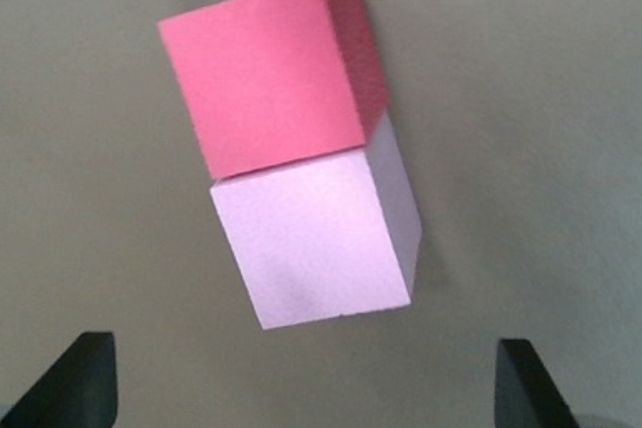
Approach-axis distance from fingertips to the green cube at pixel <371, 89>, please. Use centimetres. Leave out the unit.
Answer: Not in this picture.
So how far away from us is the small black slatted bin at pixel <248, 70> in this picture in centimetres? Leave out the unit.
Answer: Small black slatted bin not found.
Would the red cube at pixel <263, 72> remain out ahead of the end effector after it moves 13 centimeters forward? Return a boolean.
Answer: False
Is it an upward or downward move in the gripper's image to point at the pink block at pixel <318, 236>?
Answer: up
